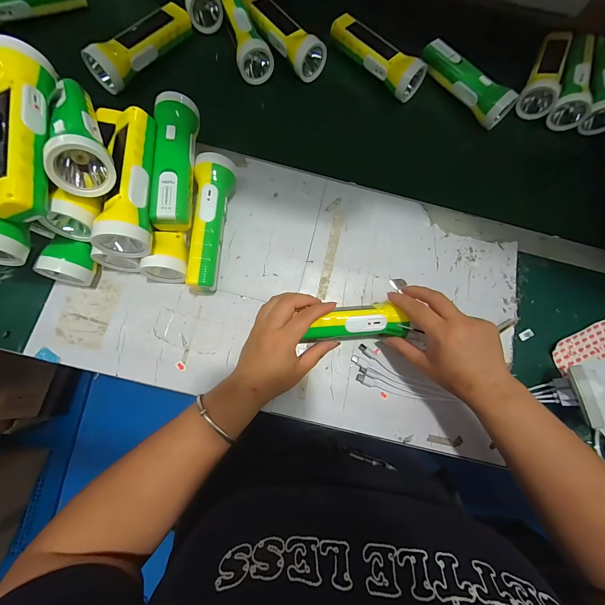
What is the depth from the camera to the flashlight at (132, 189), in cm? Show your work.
Edge pixels: (143, 110), (118, 257)
Physical size across the view ≈ 15.7 cm
Apparent size = √((143 − 118)² + (257 − 110)²) = 149 px
Focal length ≈ 280 px
Distance = focal length × physical size / apparent size = 280 × 15.7 / 149 = 29.5 cm
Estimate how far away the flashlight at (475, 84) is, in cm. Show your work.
Edge pixels: (430, 42), (505, 115)
Physical size across the view ≈ 16.8 cm
Apparent size = √((505 − 430)² + (115 − 42)²) = 105 px
Distance = focal length × physical size / apparent size = 280 × 16.8 / 105 = 44.8 cm
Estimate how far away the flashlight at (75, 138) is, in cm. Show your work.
Edge pixels: (59, 80), (102, 197)
Physical size across the view ≈ 12.7 cm
Apparent size = √((102 − 59)² + (197 − 80)²) = 125 px
Distance = focal length × physical size / apparent size = 280 × 12.7 / 125 = 28.4 cm
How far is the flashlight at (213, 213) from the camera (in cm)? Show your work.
Edge pixels: (216, 152), (204, 292)
Physical size across the view ≈ 17.7 cm
Apparent size = √((216 − 204)² + (292 − 152)²) = 141 px
Distance = focal length × physical size / apparent size = 280 × 17.7 / 141 = 35.1 cm
